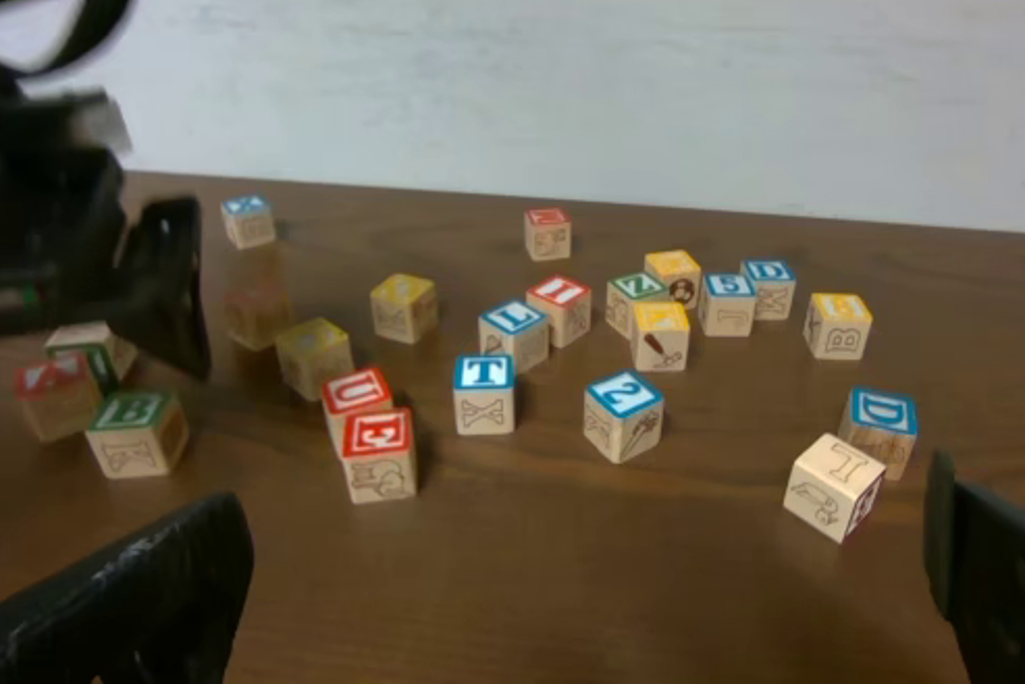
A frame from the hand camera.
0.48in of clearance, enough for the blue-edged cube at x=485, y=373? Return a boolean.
false
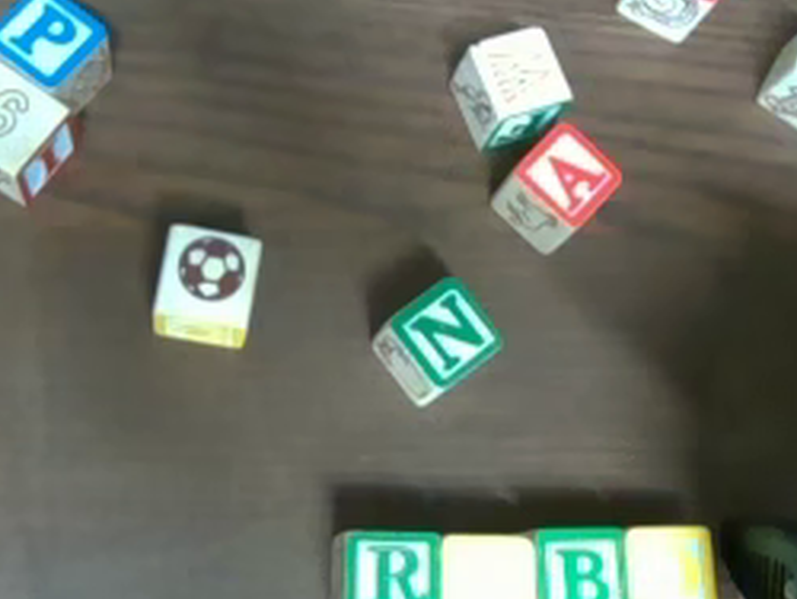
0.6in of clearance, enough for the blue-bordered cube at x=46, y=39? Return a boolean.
false
